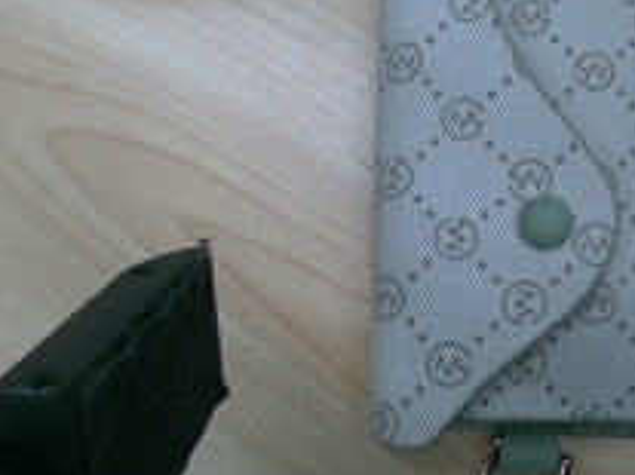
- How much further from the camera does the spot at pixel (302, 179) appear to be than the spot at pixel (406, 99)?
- approximately 2.4 cm
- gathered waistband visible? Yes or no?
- no
